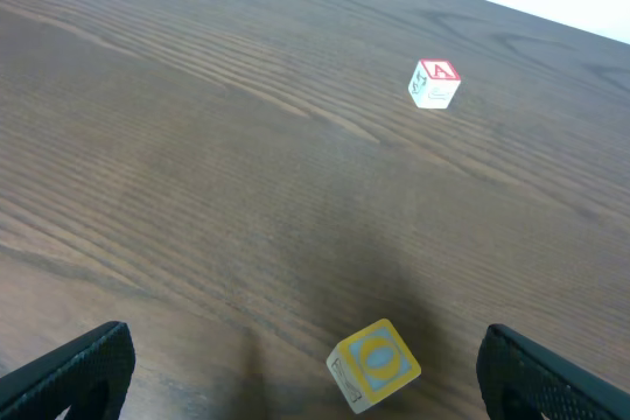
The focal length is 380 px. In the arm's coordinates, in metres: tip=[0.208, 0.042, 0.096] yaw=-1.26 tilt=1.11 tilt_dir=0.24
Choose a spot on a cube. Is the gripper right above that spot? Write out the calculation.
Cube: at (371, 362)
Spot straight below the gripper: (267, 416)
Gap right in the picture ≈ 0.044 m
Gap up in the picture ≈ 0.019 m
Picture right, in the arm's axes = (cos(yaw), sin(yaw)) = (cos(-1.26), sin(-1.26)) = (0.306, -0.952)
Picture up, in the arm's axes = (-sin(yaw), cos(yaw)) = (0.952, 0.306)
Move = gap right × picture right + gap up × picture up = 0.044 × (0.306, -0.952) + 0.019 × (0.952, 0.306) = (0.032, -0.036) m
Target = tip + move = (0.208, 0.042) + (0.032, -0.036) = (0.240, 0.006) m
Distance to move = √(0.032² + (-0.036)²) = 0.048 m
Lined up (within 0.02 m)? 0.048 ≥ 0.02, so no
